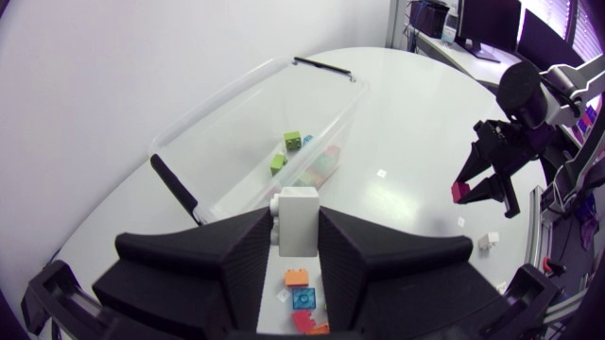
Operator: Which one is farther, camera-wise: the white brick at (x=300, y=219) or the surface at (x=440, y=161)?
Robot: That's the surface at (x=440, y=161).
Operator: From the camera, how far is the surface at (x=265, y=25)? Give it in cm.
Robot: 56.4 centimeters from the camera.
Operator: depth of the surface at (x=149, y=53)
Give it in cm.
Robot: 36.0 centimeters.
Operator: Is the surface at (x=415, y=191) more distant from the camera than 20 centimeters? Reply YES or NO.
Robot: YES
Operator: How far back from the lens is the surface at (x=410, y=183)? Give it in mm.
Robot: Around 369 millimeters.
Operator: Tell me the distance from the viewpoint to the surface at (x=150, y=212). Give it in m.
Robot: 0.367 meters from the camera.
